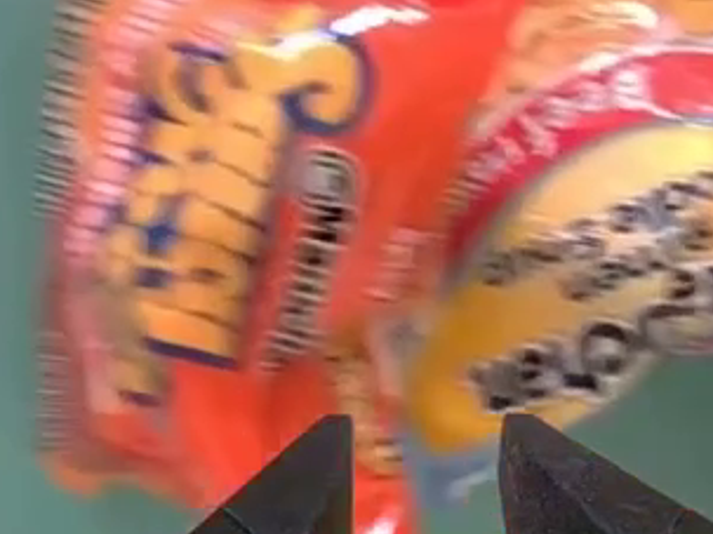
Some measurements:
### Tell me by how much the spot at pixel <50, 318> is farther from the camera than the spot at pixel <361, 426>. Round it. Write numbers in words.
four centimetres

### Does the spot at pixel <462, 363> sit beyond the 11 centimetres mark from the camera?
yep

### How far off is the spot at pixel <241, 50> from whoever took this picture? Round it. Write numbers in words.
fifteen centimetres

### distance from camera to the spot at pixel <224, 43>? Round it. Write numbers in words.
fifteen centimetres

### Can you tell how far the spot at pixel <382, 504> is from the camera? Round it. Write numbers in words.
nineteen centimetres

